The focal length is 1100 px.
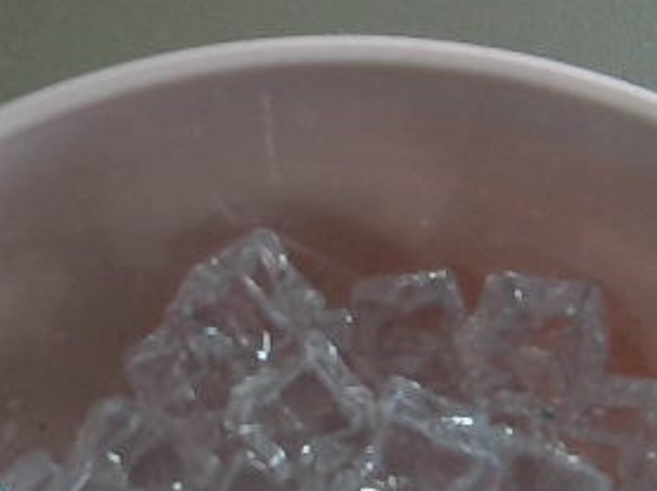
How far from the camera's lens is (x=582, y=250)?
0.165 metres

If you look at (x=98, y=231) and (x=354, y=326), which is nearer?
(x=98, y=231)

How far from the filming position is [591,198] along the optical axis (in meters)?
0.152

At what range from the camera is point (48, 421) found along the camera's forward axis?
191 mm

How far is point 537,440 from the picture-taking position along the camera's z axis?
0.186 meters

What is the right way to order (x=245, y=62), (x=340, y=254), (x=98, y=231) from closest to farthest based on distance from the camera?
(x=245, y=62), (x=98, y=231), (x=340, y=254)

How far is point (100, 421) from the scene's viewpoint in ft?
0.607

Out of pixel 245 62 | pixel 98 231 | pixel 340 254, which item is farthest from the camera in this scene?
pixel 340 254

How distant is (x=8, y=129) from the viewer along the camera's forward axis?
0.130 m

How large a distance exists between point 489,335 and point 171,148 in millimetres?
68

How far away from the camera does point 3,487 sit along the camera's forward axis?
0.632ft

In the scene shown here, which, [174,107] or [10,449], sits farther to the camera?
[10,449]

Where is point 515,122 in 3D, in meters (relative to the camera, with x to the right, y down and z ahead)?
(0.023, -0.016, 0.142)

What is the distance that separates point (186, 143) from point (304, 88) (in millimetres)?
19

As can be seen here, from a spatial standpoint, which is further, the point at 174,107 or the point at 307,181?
the point at 307,181

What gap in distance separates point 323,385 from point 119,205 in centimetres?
5.2

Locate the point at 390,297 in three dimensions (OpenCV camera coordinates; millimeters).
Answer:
(10, 9, 186)

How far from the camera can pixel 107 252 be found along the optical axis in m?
0.164

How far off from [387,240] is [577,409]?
0.043 m

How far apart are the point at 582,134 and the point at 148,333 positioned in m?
0.084

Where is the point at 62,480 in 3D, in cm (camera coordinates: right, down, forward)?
(-4.6, 4.1, 18.6)

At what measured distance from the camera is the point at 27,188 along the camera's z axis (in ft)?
0.464
